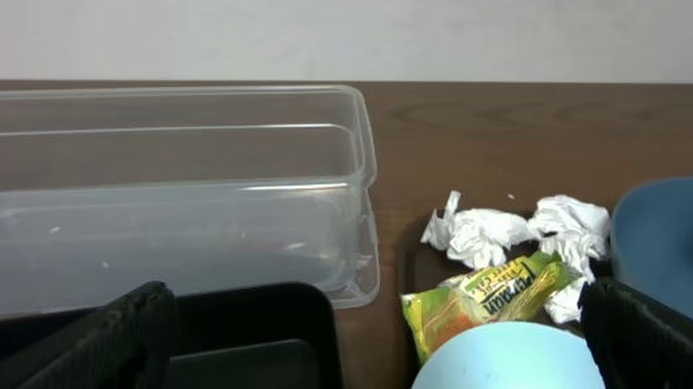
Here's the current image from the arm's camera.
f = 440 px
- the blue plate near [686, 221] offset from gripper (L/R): 24.5 cm to the right.
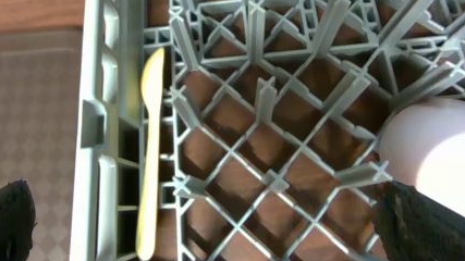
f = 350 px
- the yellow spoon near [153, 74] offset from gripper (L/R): 3.9 cm to the left.
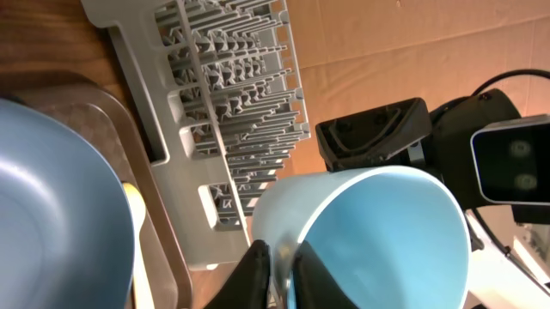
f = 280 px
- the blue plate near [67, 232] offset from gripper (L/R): 16.7 cm to the left.
